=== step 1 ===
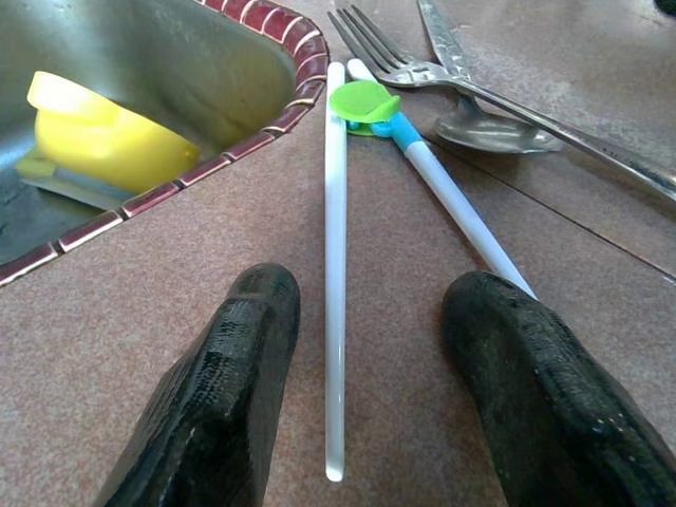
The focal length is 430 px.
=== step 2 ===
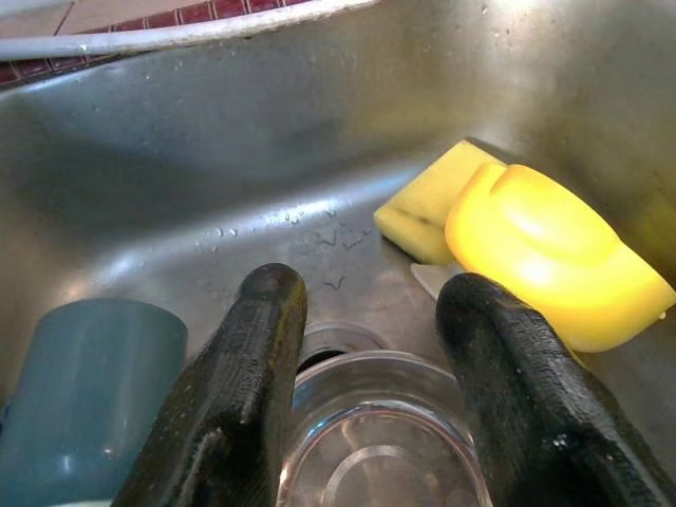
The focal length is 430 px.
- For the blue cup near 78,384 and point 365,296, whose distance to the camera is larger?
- Out of the blue cup near 78,384 and point 365,296, the one further from the camera is point 365,296.
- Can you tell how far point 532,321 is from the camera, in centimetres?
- From the lens, point 532,321 is about 7.2 cm away.
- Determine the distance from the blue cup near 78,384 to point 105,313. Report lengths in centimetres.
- The blue cup near 78,384 and point 105,313 are 3.9 cm apart.
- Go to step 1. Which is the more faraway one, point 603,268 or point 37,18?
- Out of point 603,268 and point 37,18, the one further from the camera is point 37,18.
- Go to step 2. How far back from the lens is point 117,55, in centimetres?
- In camera coordinates, point 117,55 has a depth of 22.3 cm.
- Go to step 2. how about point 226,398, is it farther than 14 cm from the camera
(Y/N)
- N
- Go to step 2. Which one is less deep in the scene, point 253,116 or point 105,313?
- Looking at point 253,116 and point 105,313, the camera sits closer to point 105,313.
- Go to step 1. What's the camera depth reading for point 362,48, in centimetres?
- In camera coordinates, point 362,48 has a depth of 19.3 cm.
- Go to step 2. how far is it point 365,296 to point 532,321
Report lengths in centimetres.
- The distance of point 365,296 from point 532,321 is about 21.3 cm.
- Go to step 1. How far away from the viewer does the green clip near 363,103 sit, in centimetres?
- The distance between the lens and the green clip near 363,103 is 14.9 cm.
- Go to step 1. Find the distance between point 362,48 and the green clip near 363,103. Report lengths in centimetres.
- A straight line from point 362,48 to the green clip near 363,103 would be 5.9 cm long.
